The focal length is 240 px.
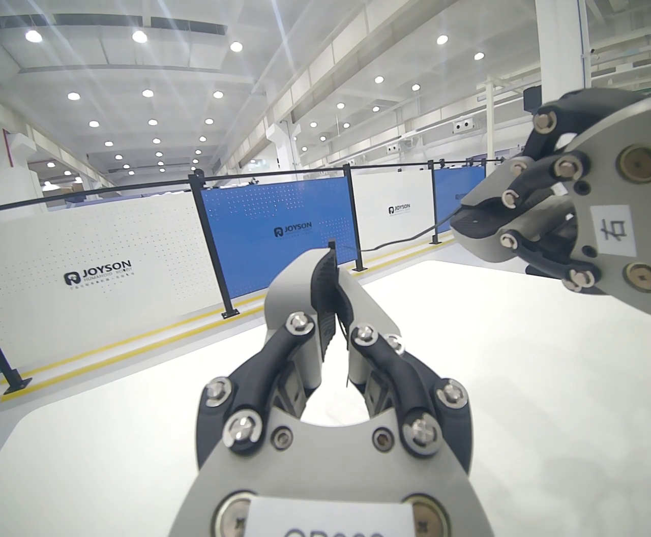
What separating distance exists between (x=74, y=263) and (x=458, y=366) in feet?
6.256

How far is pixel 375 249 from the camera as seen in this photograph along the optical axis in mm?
2813

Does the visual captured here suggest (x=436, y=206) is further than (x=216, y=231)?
Yes

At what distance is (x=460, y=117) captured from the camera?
22.143 feet

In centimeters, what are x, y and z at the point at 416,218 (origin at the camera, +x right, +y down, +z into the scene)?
(105.5, -63.2, 301.3)

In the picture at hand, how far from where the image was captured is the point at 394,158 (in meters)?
7.604

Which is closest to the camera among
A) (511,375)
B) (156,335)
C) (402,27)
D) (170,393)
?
(511,375)

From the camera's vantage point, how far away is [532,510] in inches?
6.38

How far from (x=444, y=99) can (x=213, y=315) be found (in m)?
8.084

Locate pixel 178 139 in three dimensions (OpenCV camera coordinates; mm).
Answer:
(-4505, -3824, 6854)

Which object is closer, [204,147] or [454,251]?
[454,251]

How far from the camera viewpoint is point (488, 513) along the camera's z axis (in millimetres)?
169

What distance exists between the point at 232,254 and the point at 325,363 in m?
1.777

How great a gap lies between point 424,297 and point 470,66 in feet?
27.401

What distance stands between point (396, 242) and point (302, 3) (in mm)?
5579

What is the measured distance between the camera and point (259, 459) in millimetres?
64

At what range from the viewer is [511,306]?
45.7 centimetres

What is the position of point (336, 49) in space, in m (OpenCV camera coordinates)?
(0.103, -5.861, 6.182)

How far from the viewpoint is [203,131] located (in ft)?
23.420

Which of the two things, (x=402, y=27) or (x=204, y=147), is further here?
(x=204, y=147)

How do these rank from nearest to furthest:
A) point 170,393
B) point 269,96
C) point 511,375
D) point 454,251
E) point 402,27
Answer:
1. point 511,375
2. point 170,393
3. point 454,251
4. point 402,27
5. point 269,96

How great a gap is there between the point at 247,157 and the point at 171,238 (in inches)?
277.97

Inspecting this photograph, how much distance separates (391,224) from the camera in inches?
112.34
